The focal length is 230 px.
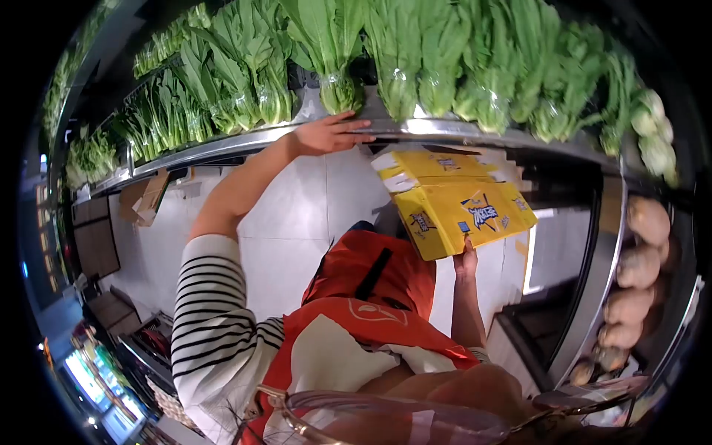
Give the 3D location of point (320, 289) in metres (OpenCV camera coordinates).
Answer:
(-0.119, 0.172, 0.579)

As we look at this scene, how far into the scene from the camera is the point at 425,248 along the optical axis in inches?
22.53

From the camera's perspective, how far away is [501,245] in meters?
1.258

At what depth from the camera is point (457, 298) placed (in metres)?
0.511

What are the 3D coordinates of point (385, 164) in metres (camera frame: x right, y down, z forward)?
(0.068, -0.205, 0.764)

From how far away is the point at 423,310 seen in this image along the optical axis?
23.74 inches

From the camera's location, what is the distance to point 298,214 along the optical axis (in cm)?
131.5

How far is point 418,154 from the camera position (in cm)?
83.3

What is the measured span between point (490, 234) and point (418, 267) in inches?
10.12

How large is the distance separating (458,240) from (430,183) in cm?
21.1

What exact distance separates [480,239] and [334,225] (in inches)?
34.86

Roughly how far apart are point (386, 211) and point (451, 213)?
2.060 feet

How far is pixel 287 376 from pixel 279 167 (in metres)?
0.326

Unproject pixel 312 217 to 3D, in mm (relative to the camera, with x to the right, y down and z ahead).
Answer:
(-306, -38, 1313)

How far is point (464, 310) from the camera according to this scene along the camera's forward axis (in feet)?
1.531

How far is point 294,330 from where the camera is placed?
0.219 meters

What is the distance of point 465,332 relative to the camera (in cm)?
42.9
